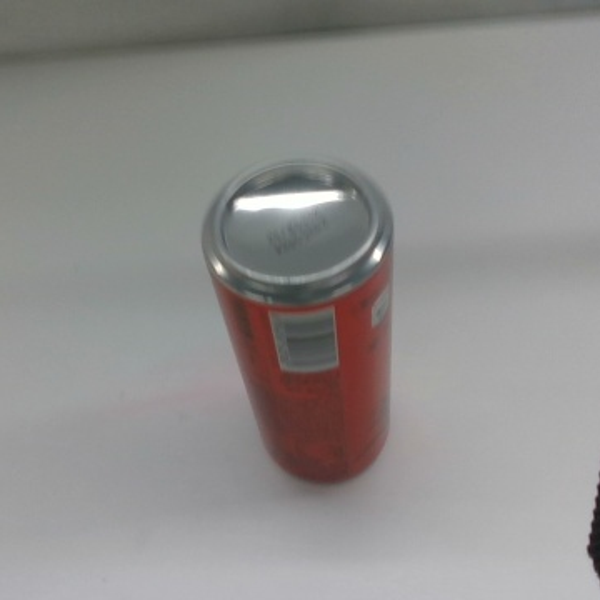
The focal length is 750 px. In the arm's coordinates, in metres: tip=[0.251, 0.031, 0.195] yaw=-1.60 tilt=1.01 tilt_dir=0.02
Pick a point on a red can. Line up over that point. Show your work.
Red can: pixel (300, 317)
Spot straight below the gripper: below the image
Error right in the image ≈ 0.000 m
Error up in the image ≈ 0.083 m
Image right, in the arm's axes = (cos(yaw), sin(yaw)) = (cos(-1.60), sin(-1.60)) = (-0.029, -1.000)
Image up, in the arm's axes = (-sin(yaw), cos(yaw)) = (1.000, -0.029)
Move = error right · image right + error up · image up = 0.000 · (-0.029, -1.000) + 0.083 · (1.000, -0.029) = (0.083, -0.002) m
Goal = tip + move = (0.251, 0.031) + (0.083, -0.002) = (0.334, 0.029) m
Distance to move = √(0.083² + (-0.002)²) = 0.083 m
Lined up to begin with (within 0.02 m)? 0.083 ≥ 0.02, so no
